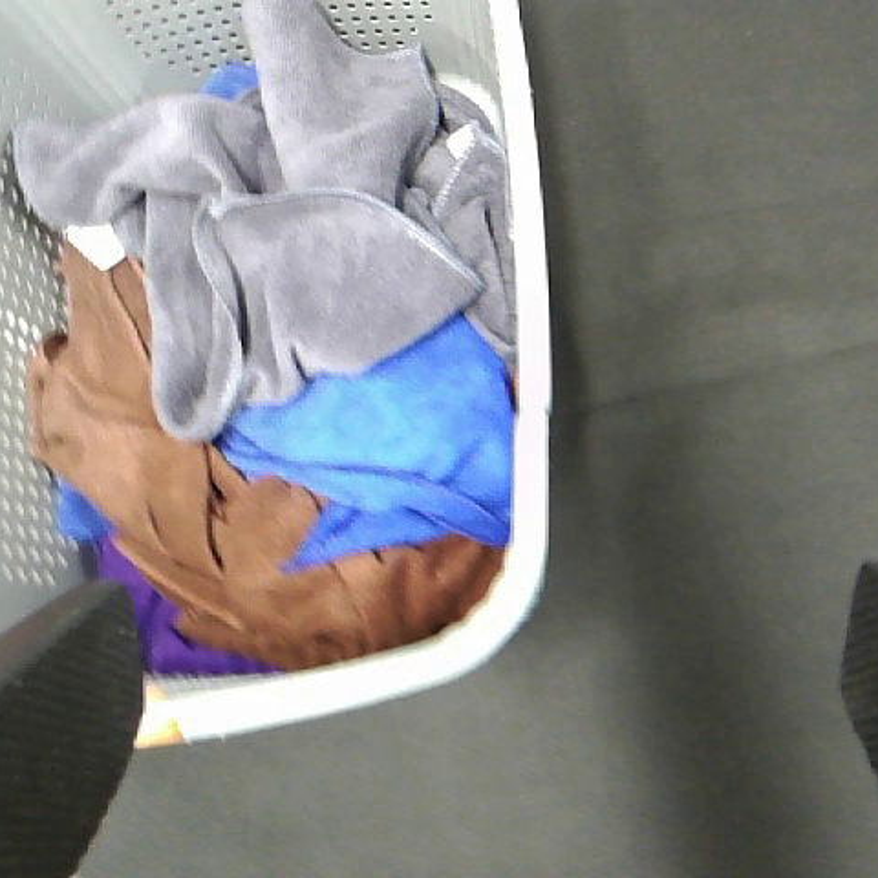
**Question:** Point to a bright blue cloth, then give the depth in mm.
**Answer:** x=390, y=449, 420 mm

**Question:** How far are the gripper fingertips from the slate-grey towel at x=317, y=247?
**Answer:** 328 mm

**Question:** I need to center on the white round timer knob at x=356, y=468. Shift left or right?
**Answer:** I can't see the white round timer knob here.

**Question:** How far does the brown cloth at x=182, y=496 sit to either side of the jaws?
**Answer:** 143 mm left

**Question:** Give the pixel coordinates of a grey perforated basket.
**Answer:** x=527, y=330

